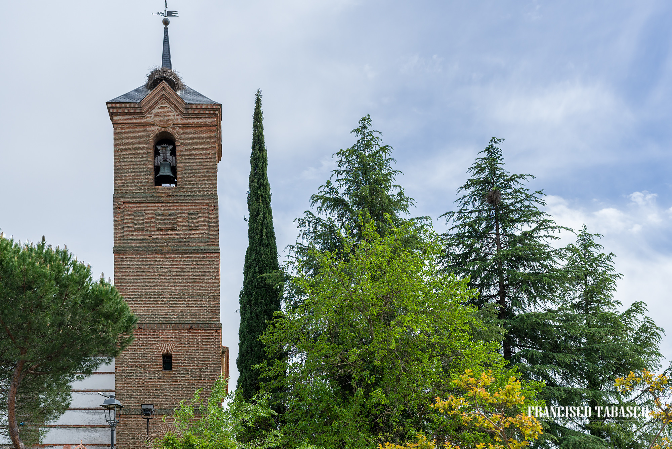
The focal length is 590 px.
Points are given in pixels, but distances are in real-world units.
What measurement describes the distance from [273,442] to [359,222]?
628cm

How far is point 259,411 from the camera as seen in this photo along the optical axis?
1312 centimetres

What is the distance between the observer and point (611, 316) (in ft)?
62.5

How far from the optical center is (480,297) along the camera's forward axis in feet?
67.8

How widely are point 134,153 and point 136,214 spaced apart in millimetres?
1954

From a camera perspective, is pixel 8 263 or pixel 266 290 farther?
pixel 266 290

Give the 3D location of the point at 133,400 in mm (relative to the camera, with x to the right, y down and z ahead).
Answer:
(-5553, 4812, 16281)

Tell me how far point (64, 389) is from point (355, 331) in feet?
24.5

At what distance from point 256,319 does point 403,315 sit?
564cm

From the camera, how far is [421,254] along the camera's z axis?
16.4 m

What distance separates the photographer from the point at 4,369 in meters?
14.0

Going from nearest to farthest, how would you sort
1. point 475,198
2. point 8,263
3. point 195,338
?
point 8,263
point 195,338
point 475,198

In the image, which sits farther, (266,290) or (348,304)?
(266,290)

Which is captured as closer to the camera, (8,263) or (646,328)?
(8,263)

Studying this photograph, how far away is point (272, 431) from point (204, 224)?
7.05 metres

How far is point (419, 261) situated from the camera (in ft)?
51.1

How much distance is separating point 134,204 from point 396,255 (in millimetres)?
7867

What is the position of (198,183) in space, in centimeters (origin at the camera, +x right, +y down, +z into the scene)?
(-416, -123, 1800)

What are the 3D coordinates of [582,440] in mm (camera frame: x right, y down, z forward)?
(6829, 5969, 16453)

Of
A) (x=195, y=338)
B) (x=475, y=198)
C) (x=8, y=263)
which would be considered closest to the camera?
(x=8, y=263)

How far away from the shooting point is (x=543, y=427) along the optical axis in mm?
16422

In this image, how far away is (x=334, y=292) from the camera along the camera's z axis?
597 inches

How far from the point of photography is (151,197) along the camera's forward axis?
17688 millimetres
